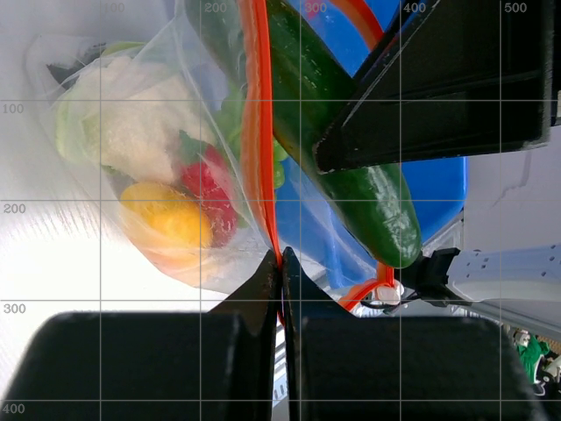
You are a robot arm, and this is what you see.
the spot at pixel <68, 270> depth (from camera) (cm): 29.0
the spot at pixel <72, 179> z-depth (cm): 28.1
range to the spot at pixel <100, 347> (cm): 3.1
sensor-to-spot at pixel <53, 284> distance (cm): 28.5
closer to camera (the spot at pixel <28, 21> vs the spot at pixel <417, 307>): spot at pixel <28, 21>
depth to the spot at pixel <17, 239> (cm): 26.4
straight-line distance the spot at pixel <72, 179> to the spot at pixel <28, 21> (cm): 11.8
